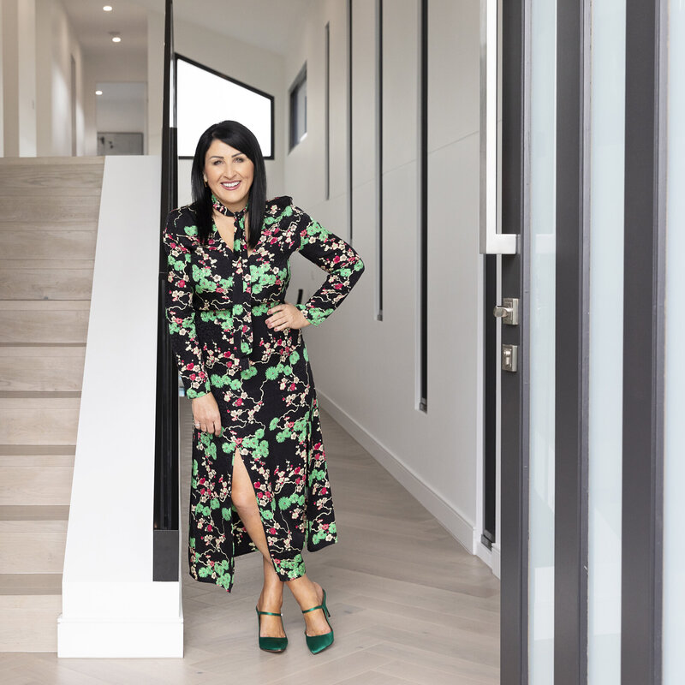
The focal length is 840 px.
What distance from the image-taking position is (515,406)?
1745 mm

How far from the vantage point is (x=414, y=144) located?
440cm

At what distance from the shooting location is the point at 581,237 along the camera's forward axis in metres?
1.50

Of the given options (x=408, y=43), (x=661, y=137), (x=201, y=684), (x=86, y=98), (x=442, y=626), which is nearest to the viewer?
(x=661, y=137)

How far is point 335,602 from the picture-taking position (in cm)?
298

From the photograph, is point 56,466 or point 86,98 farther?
point 86,98

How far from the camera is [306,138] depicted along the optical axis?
28.7ft

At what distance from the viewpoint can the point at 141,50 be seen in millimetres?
14961

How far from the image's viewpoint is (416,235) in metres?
4.41

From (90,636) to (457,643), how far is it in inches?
44.2

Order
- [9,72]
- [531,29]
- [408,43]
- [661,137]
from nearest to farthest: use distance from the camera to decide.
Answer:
[661,137]
[531,29]
[408,43]
[9,72]

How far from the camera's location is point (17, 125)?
8398 mm

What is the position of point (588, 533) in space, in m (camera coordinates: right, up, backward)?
(0.45, -0.35, -1.53)

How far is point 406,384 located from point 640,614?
336 cm

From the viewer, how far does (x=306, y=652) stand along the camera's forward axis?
2.57 metres

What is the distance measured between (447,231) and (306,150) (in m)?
5.16

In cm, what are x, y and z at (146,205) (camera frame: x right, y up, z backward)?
(-90, 63, -382)

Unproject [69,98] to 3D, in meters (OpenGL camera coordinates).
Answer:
(-4.39, 3.92, -13.43)

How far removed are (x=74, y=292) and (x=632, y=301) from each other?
338cm

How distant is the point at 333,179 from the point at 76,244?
121 inches

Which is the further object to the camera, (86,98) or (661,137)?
(86,98)

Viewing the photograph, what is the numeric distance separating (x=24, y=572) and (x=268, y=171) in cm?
830

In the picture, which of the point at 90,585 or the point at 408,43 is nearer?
the point at 90,585
